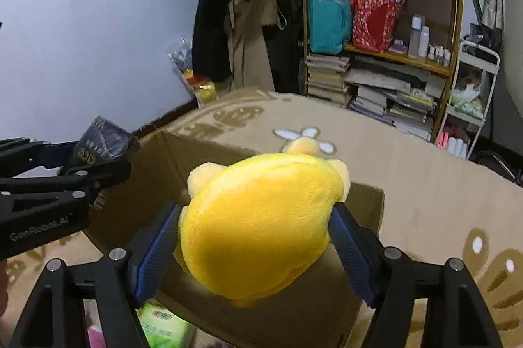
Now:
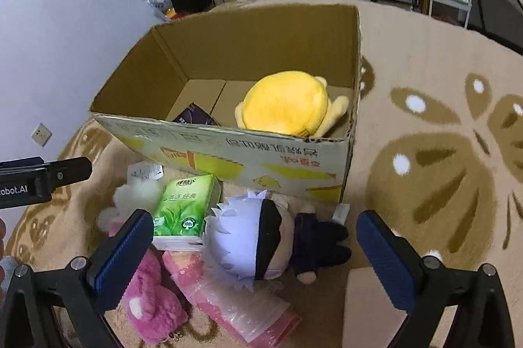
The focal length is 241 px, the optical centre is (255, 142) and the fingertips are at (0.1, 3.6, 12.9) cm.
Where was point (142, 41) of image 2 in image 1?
[144, 144]
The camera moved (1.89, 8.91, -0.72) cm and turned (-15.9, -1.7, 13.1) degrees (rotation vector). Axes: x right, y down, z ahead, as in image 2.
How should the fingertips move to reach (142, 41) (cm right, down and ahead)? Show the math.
Match in image 1: (144, 144)
Lens distortion: too large to triangulate
Estimated depth ≈ 25.5 cm
Right of the camera ≈ -14.0 cm
Down from the camera ≈ -12.5 cm
From the fingertips = (right, down, depth) - fingertips = (-14.0, -12.5, 25.5) - (0.1, 3.6, 12.9) = (-14.1, -16.1, 12.6) cm
Would the fingertips close on that exact spot? no
